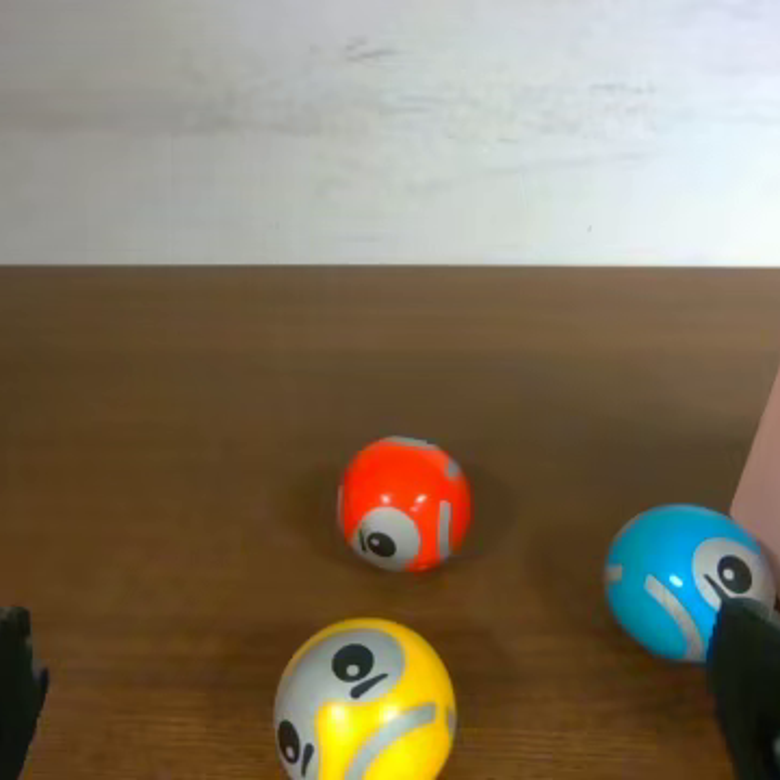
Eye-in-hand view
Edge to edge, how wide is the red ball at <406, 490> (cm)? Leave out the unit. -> 5.5
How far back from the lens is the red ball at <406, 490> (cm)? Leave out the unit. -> 29.0
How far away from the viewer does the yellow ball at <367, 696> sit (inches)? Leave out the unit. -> 8.0
